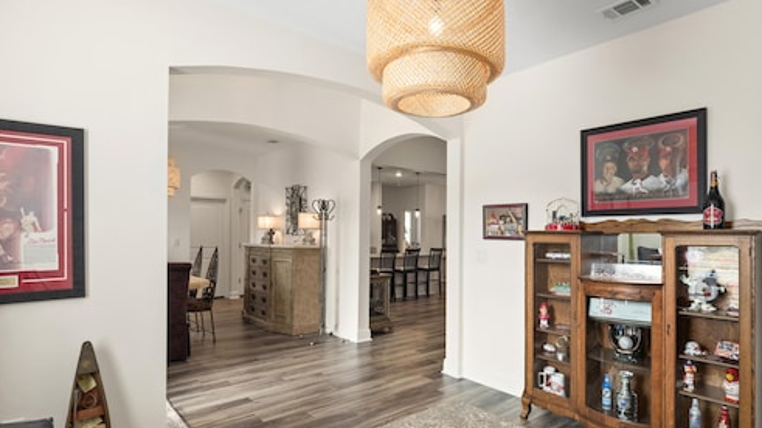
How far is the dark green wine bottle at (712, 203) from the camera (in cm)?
254.7
